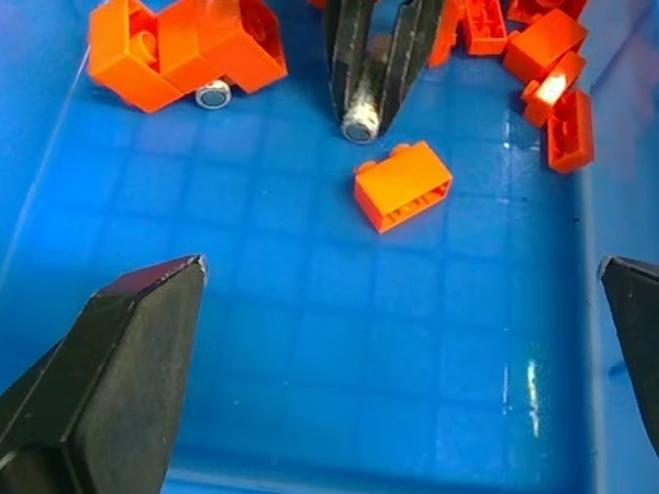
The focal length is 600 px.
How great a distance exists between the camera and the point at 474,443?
0.599 feet

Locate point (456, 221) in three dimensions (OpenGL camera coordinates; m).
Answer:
(0.046, 0.009, -0.214)

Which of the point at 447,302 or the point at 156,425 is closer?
the point at 156,425

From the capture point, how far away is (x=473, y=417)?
186 mm

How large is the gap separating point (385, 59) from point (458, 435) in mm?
136

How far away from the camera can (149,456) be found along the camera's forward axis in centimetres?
7.7

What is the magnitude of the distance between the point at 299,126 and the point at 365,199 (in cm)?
4.4

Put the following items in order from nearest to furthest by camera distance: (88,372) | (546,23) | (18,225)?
(88,372)
(18,225)
(546,23)

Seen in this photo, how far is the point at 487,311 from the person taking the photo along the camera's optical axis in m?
0.200

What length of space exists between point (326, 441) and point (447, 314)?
0.058 meters

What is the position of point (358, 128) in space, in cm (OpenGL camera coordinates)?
(1.1, 4.4, -21.8)

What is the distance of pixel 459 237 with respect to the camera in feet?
0.693

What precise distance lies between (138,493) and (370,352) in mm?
126

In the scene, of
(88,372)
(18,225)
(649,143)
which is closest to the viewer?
(88,372)

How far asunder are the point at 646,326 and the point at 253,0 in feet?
0.601

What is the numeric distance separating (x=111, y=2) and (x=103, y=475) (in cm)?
19.6

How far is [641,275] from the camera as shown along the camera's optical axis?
0.281 feet

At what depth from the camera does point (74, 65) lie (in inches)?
9.27

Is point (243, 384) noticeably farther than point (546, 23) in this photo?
No

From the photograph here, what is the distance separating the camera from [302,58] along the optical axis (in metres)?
0.242

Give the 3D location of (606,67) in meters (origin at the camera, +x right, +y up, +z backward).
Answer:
(0.103, 0.067, -0.215)

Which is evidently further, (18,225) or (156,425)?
(18,225)

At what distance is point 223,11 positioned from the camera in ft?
0.680
